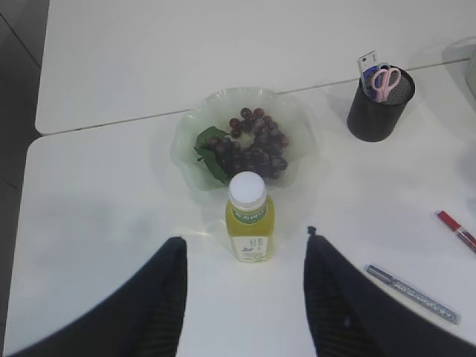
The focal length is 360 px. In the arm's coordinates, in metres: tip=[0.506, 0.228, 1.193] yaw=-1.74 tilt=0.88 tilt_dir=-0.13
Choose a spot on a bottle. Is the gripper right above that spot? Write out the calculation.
Bottle: at (250, 228)
Going straight down, the gripper lands at: (256, 346)
Error right in the image: about -0.004 m
Error up in the image: about 0.116 m
Image right, in the arm's axes = (cos(yaw), sin(yaw)) = (cos(-1.74), sin(-1.74)) = (-0.168, -0.986)
Image up, in the arm's axes = (-sin(yaw), cos(yaw)) = (0.986, -0.168)
Move = error right * image right + error up * image up = -0.004 * (-0.168, -0.986) + 0.116 * (0.986, -0.168) = (0.115, -0.016) m
New position = tip + move = (0.506, 0.228) + (0.115, -0.016) = (0.621, 0.212) m
Length of the move = sqrt(0.115^2 + (-0.016)^2) = 0.116 m
Lined up (within 0.02 m)? 0.116 >= 0.02, so no
